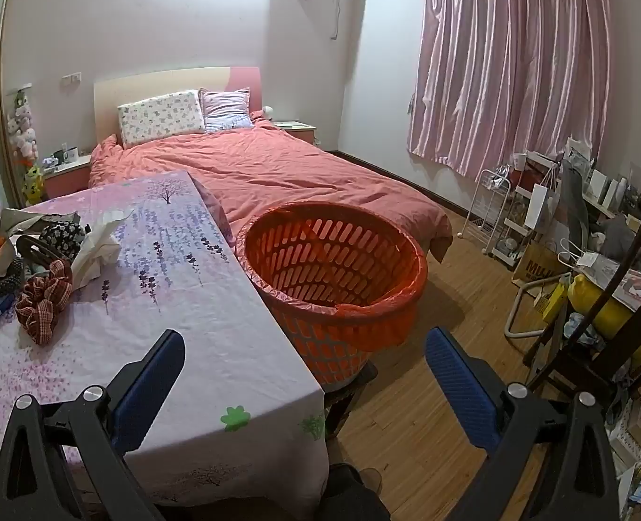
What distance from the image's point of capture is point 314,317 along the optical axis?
0.310 m

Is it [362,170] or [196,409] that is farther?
[362,170]

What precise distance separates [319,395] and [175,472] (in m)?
0.137

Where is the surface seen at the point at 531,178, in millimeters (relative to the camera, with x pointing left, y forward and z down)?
(-1383, 1462, -514)

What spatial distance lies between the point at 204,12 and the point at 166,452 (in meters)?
2.735

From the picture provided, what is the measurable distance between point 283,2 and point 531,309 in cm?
321.1

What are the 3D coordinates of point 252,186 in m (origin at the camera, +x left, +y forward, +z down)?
(0.288, 1.174, -0.312)

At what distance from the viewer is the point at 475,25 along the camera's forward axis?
5.027ft

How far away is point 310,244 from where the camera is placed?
0.536m

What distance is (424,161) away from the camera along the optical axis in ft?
8.161

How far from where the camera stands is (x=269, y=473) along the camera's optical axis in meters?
0.220

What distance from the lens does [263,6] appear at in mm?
1825

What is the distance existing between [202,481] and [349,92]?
11.132ft

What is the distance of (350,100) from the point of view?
9.395ft

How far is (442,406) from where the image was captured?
935 millimetres

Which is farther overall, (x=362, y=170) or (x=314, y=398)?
(x=362, y=170)

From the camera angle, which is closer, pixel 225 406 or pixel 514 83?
pixel 225 406

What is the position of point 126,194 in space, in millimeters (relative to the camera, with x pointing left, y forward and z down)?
(370, 455, -123)

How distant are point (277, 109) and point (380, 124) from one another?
1063mm

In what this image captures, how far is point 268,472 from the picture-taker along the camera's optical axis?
21.9 centimetres

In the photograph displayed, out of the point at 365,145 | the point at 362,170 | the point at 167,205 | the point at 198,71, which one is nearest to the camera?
the point at 167,205

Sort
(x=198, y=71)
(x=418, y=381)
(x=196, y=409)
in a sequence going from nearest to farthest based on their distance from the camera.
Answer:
(x=196, y=409) → (x=418, y=381) → (x=198, y=71)

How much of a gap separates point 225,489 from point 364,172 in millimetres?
1465
